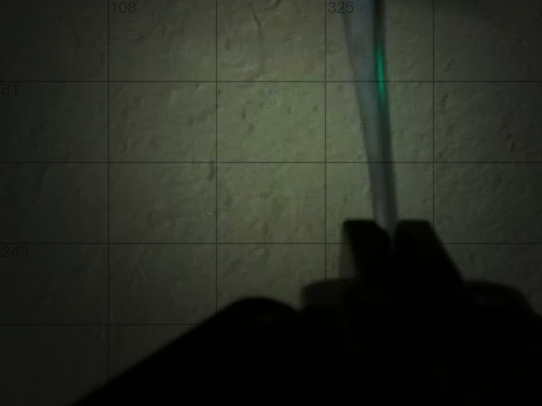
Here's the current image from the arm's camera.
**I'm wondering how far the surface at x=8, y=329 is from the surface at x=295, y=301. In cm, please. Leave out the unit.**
9.4

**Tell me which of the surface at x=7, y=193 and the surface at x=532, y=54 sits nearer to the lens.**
surface at x=7, y=193

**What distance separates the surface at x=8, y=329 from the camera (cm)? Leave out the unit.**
21.8

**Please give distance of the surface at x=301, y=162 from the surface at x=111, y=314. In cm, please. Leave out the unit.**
8.5

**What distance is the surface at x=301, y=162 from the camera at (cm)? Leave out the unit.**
26.0

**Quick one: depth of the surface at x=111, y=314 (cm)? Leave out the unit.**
23.0

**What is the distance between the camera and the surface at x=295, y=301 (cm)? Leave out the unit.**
25.0

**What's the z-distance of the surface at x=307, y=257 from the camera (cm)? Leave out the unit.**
25.5

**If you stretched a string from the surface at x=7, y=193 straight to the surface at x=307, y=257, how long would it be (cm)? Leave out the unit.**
10.3

